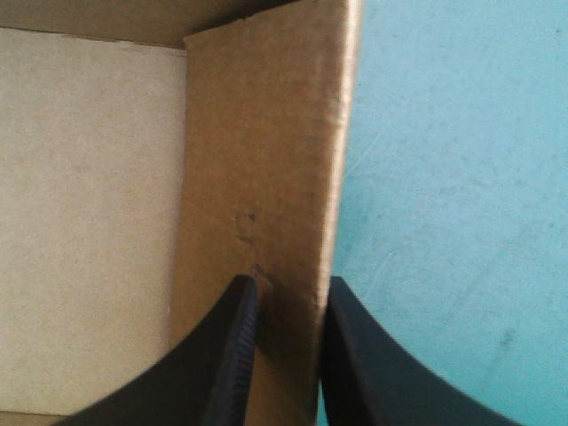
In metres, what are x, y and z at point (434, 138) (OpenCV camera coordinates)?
(0.068, -0.024, 0.198)

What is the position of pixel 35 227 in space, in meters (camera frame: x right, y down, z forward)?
(-0.108, 0.015, 0.194)

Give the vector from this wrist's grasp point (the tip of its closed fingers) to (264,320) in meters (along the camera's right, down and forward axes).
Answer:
(-0.007, 0.004, 0.001)

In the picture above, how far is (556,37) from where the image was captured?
194 millimetres

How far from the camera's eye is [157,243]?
7.77 inches

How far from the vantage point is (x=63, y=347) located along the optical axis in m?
0.203

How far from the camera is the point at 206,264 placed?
163mm

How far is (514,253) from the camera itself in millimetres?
206

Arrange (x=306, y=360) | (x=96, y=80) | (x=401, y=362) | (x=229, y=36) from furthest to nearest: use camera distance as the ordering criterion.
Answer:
(x=96, y=80) > (x=229, y=36) > (x=306, y=360) > (x=401, y=362)

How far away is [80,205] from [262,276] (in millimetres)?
110

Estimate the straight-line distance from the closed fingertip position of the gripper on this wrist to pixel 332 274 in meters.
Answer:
0.084

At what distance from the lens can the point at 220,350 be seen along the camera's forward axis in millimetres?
81

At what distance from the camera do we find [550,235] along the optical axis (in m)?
0.205

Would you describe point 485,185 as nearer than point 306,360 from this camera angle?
No

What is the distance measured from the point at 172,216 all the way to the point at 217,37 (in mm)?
85

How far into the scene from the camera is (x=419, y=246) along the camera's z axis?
0.668ft

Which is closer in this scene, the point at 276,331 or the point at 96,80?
the point at 276,331

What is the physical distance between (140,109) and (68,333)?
107 millimetres

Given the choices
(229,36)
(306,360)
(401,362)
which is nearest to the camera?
(401,362)

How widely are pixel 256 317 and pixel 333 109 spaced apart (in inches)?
2.25

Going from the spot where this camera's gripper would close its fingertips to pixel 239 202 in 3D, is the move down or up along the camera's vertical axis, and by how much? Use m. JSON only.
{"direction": "up", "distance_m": 0.029}

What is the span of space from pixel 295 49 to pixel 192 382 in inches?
2.93

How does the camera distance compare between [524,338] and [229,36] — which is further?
[524,338]

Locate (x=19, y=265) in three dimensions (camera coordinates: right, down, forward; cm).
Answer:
(-11.7, 3.3, 19.6)

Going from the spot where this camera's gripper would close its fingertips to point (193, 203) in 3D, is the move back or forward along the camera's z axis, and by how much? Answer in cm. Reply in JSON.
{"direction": "forward", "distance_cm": 5.2}

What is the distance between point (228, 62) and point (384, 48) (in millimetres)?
84

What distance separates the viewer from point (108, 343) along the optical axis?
0.203 metres
